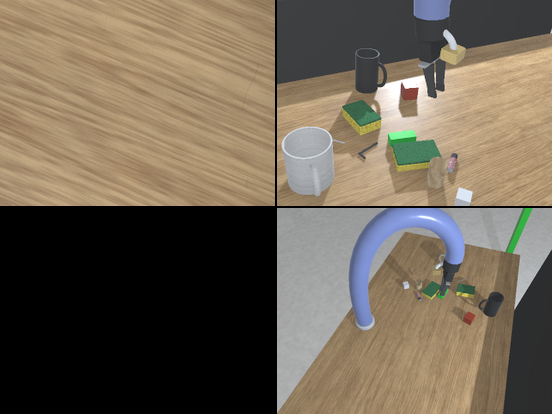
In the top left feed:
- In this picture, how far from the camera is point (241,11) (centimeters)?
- 21.1cm
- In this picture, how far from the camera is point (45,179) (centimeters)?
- 22.5cm
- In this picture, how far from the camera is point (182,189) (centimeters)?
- 21.2cm
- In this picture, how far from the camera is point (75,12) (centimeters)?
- 22.6cm
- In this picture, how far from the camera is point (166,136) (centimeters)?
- 21.5cm
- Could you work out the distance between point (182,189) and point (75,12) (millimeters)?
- 103mm
